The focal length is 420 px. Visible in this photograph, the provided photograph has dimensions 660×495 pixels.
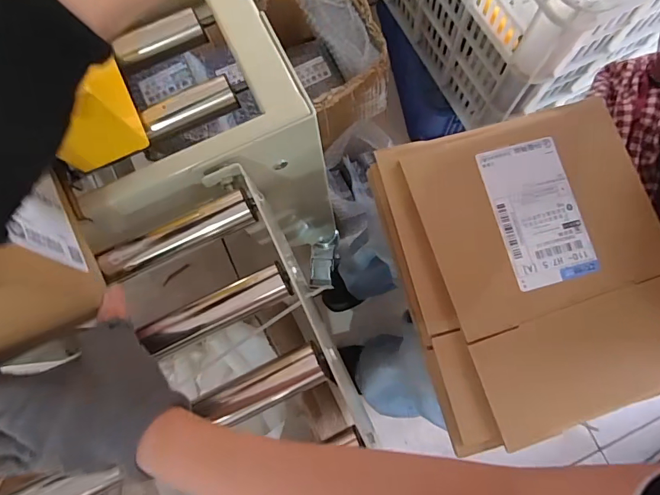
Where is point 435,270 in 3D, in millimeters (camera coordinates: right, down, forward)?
(95, 21, 379)

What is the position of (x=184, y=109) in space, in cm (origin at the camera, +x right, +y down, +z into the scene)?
(-12.4, -11.8, 37.2)

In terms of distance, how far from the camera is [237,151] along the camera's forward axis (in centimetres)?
36.2

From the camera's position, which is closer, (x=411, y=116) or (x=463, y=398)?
(x=463, y=398)

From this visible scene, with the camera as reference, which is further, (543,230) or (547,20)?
(547,20)

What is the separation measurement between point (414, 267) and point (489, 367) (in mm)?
103

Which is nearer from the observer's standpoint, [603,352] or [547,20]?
[603,352]

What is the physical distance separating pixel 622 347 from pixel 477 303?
13.0 centimetres

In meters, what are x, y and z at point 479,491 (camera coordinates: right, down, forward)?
(0.073, 0.119, 0.203)

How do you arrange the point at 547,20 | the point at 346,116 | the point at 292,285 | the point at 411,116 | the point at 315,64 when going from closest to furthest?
the point at 292,285, the point at 547,20, the point at 346,116, the point at 315,64, the point at 411,116

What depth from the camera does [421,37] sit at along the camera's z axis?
0.772 meters

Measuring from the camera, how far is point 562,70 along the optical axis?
0.559 metres

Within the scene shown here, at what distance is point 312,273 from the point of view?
796 mm

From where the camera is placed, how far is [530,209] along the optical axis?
369mm

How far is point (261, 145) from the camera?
1.201ft

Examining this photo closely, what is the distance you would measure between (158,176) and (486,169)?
282mm

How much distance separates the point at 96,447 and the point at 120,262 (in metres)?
0.139

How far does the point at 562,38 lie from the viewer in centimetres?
47.5

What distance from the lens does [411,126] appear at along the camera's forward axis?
90.8 centimetres

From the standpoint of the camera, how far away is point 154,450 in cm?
24.6

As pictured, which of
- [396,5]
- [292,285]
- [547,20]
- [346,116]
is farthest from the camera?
[396,5]

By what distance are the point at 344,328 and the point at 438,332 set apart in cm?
50.6

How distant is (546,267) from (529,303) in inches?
1.41
